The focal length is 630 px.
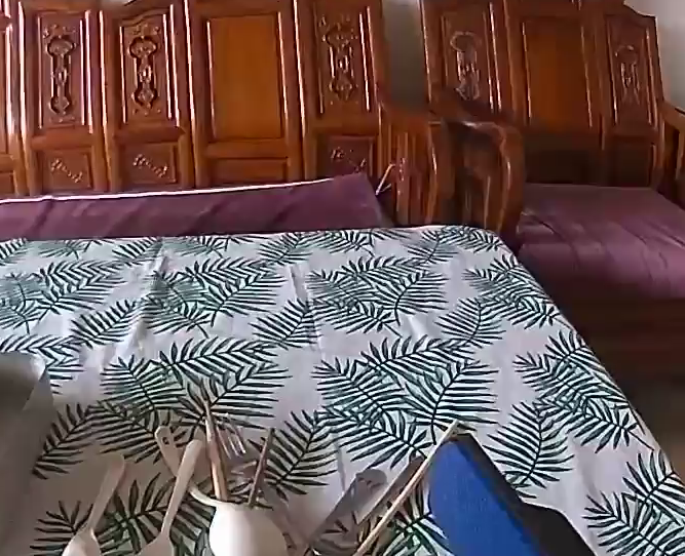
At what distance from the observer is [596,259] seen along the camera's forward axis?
3.583 ft

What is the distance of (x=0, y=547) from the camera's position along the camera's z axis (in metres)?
0.37

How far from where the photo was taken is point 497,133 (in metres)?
1.04

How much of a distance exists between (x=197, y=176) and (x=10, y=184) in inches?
19.47

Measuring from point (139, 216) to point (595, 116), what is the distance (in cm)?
118.5

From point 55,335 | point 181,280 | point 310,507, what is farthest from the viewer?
point 181,280

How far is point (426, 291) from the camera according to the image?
76.6 centimetres

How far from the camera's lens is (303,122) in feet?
4.92

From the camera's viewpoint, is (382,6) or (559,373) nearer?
(559,373)

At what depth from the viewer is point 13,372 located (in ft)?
1.66

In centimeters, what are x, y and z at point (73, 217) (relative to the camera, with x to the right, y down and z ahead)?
(-57.6, -13.1, 127.4)

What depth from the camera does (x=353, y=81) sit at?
1493mm

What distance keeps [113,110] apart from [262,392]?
1.12m

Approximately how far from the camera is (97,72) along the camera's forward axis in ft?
4.67

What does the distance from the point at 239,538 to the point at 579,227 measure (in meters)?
1.05

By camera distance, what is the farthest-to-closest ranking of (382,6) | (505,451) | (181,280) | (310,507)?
(382,6) → (181,280) → (505,451) → (310,507)

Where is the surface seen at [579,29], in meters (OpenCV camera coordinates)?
(0.662, -0.633, 1.509)

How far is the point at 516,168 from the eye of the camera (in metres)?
1.01

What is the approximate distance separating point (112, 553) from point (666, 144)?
1650mm

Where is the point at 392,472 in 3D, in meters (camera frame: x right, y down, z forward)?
(0.045, 0.151, 0.485)

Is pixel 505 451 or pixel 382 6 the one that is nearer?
pixel 505 451

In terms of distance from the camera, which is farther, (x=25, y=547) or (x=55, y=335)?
(x=55, y=335)

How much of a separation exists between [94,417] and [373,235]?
502mm
